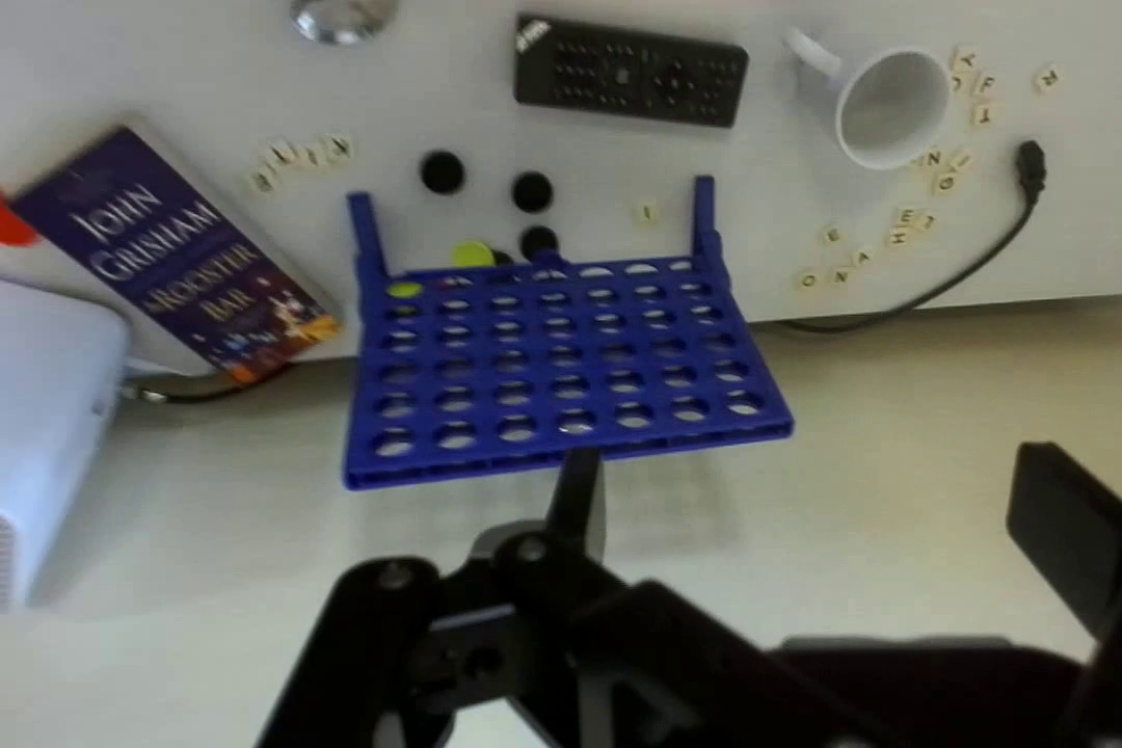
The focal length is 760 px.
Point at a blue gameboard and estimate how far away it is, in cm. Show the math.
Pixel: (540, 374)
Edge pixels: (361, 342), (732, 297)
Apparent size = sqrt((732 - 361)**2 + (342 - 297)**2) = 374 px
True size ~ 24.3 cm
Distance = focal length * true size / apparent size = 760 * 24.3 / 374 = 49.4 cm
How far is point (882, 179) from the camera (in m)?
0.66
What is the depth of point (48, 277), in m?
0.56
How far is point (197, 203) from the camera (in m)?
0.52
